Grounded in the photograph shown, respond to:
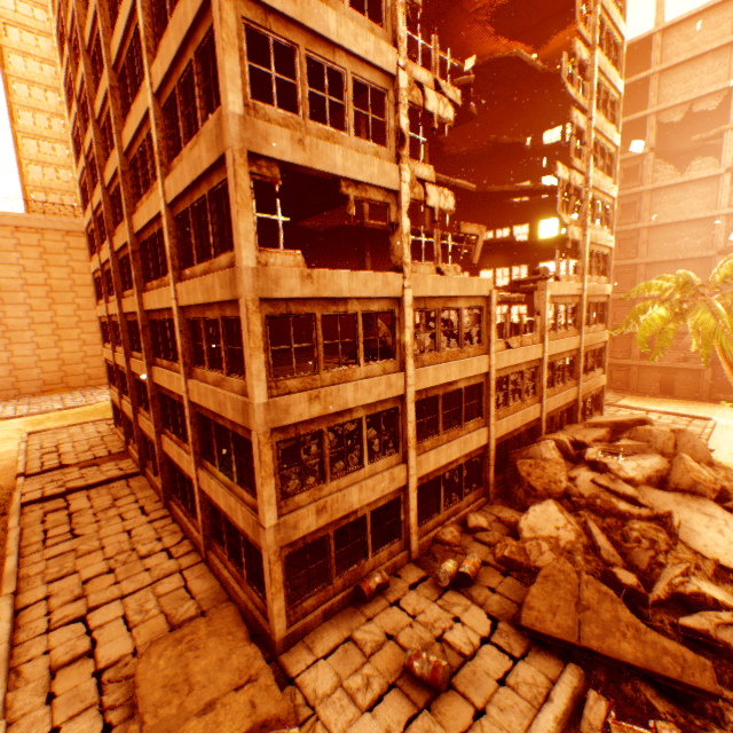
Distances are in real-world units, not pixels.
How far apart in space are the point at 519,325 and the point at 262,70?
13517mm

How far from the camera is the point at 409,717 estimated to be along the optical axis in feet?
25.0

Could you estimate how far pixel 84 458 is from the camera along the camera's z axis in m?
22.8

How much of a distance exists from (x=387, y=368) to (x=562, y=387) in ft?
46.1

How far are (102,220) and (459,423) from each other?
73.0 feet

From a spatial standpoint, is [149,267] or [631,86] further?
[631,86]

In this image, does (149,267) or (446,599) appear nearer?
(446,599)

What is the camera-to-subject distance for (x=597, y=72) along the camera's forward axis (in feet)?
65.4

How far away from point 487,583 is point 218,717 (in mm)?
7858

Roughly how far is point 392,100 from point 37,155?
185 ft

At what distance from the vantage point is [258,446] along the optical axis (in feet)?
27.5

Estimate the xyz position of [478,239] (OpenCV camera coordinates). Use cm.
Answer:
(530, -601, 1741)

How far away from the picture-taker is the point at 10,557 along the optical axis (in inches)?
518

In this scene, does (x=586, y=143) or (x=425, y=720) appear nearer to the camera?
(x=425, y=720)

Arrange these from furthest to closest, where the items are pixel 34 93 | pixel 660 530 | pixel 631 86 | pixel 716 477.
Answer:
pixel 34 93, pixel 631 86, pixel 716 477, pixel 660 530

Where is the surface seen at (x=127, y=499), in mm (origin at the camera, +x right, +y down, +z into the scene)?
(-11301, 6314, 17344)

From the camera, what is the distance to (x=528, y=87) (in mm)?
21125

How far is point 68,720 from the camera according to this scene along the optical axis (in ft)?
25.7

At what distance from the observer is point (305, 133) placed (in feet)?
28.2

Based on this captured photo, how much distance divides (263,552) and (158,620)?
14.6ft

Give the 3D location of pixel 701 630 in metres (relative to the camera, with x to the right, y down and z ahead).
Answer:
(7.83, 6.17, 8.57)

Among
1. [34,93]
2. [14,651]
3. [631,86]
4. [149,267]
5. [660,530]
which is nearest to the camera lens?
[14,651]

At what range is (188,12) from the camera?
809 cm
